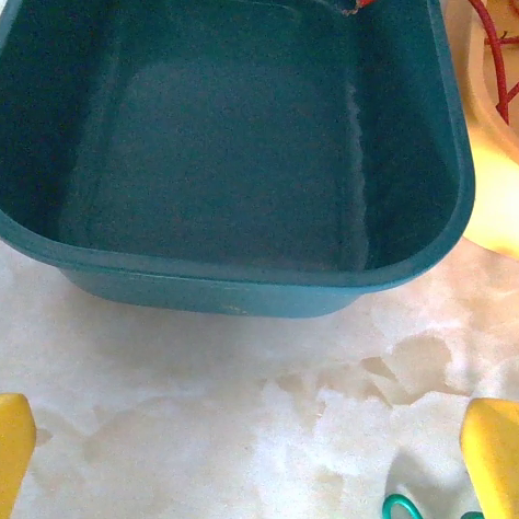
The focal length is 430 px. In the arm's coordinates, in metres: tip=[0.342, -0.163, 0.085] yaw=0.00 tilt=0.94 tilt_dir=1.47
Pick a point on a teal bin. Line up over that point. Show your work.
Teal bin: at (229, 283)
Going straight down, the gripper lands at: (218, 445)
Error right in the image ≈ -0.004 m
Error up in the image ≈ 0.036 m
Image right, in the arm's axes = (cos(yaw), sin(yaw)) = (cos(0.00), sin(0.00)) = (1.000, 0.000)
Image up, in the arm's axes = (-sin(yaw), cos(yaw)) = (0.000, 1.000)
Move = error right × image right + error up × image up = -0.004 × (1.000, 0.000) + 0.036 × (0.000, 1.000) = (-0.004, 0.036) m
New position = tip + move = (0.342, -0.163) + (-0.004, 0.036) = (0.338, -0.127) m
Length of the move = √((-0.004)² + 0.036²) = 0.036 m
Lined up before the move (within 0.02 m)? 0.036 ≥ 0.02, so no
